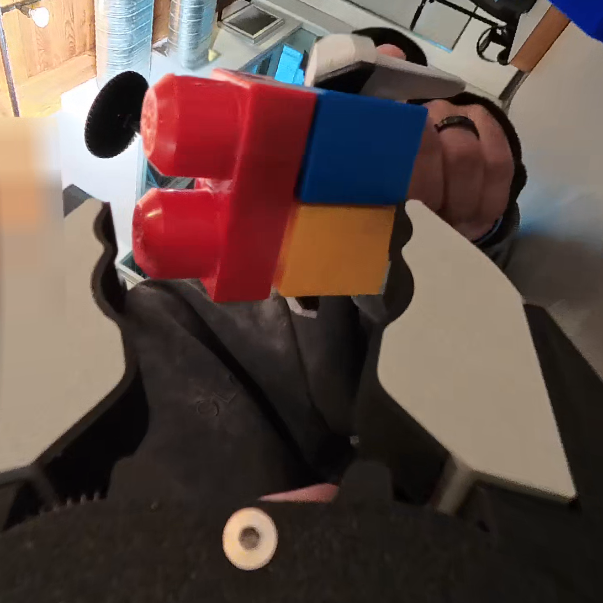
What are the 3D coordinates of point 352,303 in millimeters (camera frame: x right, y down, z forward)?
(48, -4, 456)

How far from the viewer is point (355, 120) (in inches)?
4.65

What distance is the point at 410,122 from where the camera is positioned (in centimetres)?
12.8

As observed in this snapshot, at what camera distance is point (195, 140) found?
0.10m

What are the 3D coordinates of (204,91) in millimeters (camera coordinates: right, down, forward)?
(-24, -53, 102)

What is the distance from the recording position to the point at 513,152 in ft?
0.75

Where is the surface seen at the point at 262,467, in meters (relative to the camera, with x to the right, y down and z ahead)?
(-0.040, 0.147, 0.439)

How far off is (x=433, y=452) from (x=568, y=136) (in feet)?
1.25

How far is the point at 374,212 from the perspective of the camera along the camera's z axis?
0.452 feet

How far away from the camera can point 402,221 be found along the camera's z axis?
118 mm

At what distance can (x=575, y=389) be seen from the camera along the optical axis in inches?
3.10

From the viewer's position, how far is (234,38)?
4.14m

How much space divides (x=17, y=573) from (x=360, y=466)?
4.1 centimetres

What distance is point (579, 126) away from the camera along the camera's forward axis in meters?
0.35
